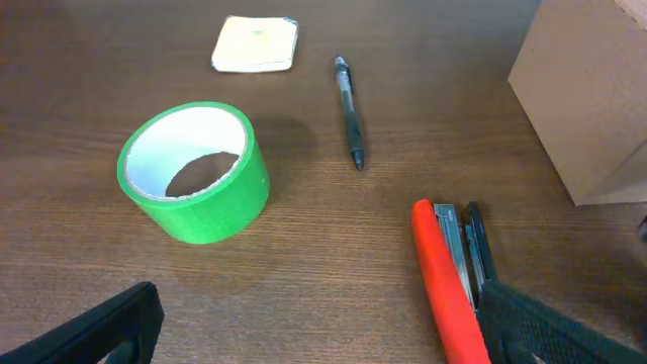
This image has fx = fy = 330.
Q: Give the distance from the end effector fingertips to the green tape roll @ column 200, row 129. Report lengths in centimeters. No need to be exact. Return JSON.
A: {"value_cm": 19}
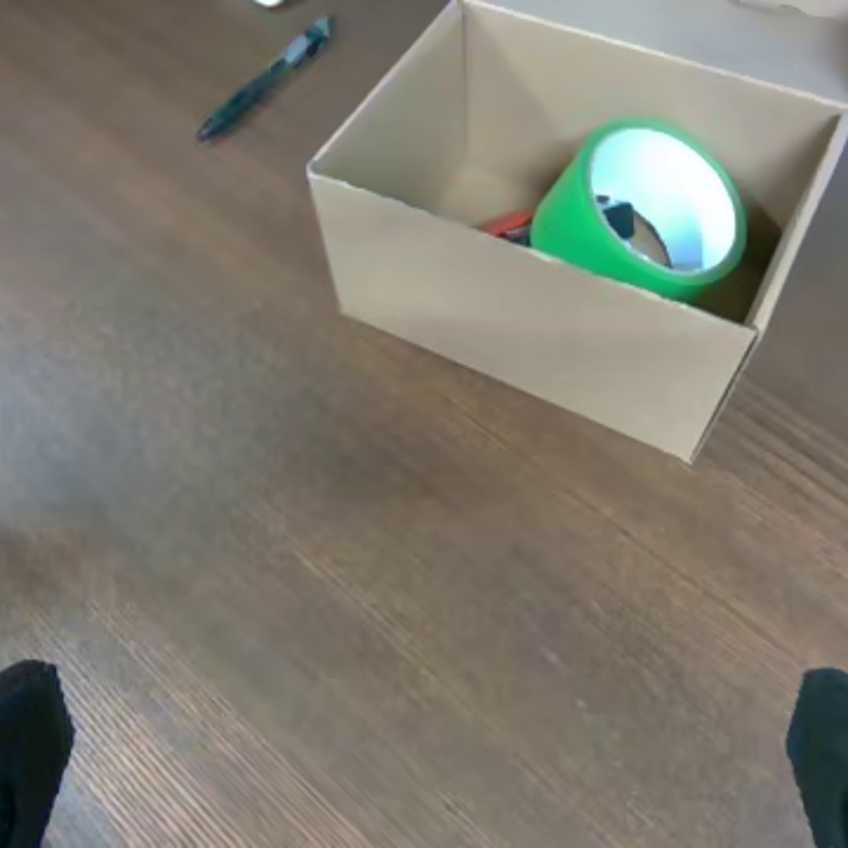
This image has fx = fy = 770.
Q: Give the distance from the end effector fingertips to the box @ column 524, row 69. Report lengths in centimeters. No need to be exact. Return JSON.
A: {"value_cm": 38}
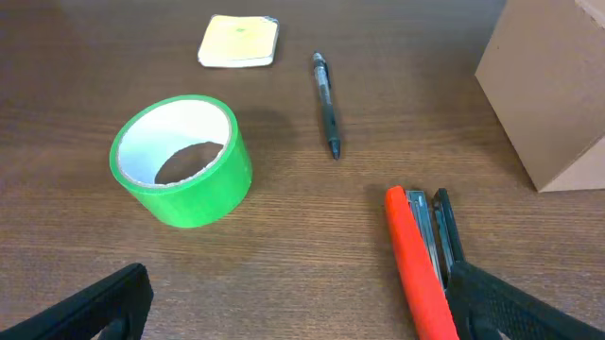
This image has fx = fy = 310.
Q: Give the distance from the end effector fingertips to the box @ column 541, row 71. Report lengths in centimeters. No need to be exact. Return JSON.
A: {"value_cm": 23}
